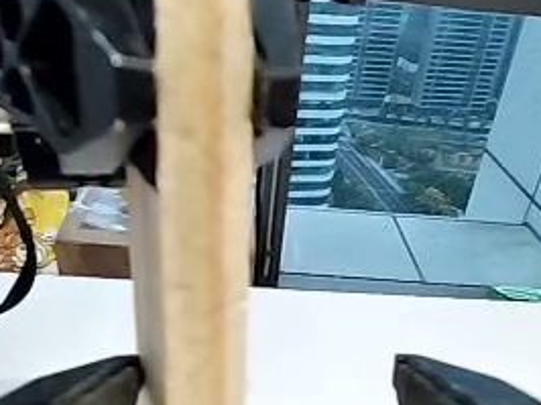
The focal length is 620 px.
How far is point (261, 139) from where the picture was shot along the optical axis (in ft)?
0.279

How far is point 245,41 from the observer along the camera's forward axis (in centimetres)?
8.1

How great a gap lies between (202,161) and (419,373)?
0.042 metres

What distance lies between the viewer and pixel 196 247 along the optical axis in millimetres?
81

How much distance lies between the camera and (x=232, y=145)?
81 mm

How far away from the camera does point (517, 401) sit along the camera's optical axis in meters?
0.070

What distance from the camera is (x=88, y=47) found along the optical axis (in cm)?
8.8

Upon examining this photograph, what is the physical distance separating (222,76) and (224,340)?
0.034 meters

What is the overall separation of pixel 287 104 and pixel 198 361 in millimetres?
36

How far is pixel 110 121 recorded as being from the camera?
3.28 inches

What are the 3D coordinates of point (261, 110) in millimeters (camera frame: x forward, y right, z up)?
(84, -1, 11)

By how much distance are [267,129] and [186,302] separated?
0.99 inches

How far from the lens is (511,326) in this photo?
0.643 metres

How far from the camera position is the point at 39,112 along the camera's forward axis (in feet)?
0.327

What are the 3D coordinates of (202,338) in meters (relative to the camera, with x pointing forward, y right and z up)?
(0.082, -0.009, -0.018)

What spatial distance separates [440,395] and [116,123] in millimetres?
54

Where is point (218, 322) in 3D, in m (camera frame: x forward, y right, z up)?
(0.083, -0.007, -0.016)
